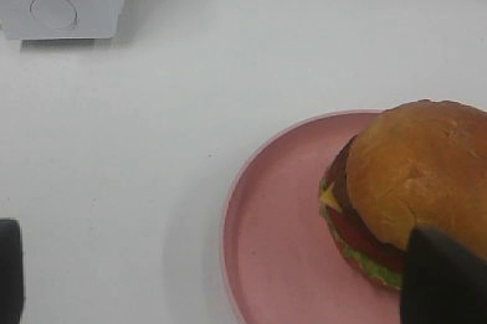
> Determine the left-right offset of the pink plate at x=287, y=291 from the fingertips.
1: 1.7 in right
2: 1.7 in left
1: 1.7 in right
> Determine the left-right offset of the burger from the fingertips.
1: 4.4 in right
2: 4.4 in left
1: 4.4 in right
> I'd like the distance from the camera to the burger.
1: 6.1 in
2: 3.0 in
3: 12.5 in
3: 12.5 in
> vertical distance from gripper axis to the pink plate (tool frame)?
1: 6.2 in down
2: 6.2 in up
1: 6.2 in down
